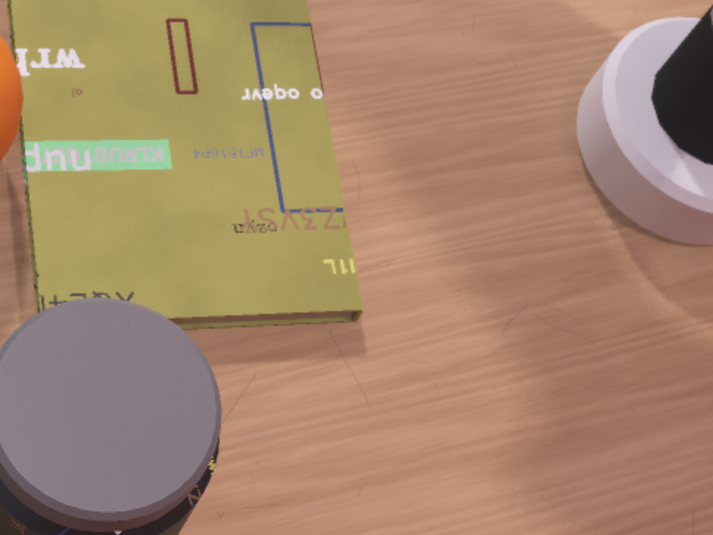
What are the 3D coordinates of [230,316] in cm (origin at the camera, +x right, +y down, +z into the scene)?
(-4.8, 1.9, 58.0)

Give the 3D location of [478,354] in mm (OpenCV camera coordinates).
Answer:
(49, 35, 616)

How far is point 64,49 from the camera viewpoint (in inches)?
24.05

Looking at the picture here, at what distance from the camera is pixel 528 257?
64.3 cm

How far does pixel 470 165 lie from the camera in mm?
655

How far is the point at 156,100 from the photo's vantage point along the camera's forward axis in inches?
24.11

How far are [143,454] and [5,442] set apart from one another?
3.9 cm

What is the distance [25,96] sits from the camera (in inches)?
23.49

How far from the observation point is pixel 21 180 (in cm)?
59.3

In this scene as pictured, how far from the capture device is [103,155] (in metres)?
0.595

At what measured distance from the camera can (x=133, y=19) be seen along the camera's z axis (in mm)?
626

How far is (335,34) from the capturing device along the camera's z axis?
26.22 inches

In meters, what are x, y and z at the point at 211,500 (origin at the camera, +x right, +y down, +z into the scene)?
(-0.054, 0.086, 0.557)
